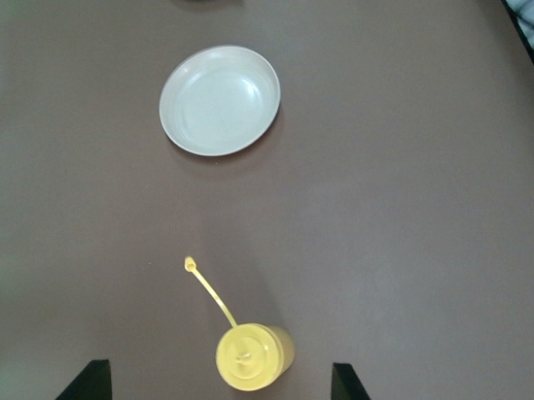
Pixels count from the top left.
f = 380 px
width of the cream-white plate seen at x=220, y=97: 0.202m.
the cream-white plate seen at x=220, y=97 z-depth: 0.623m.
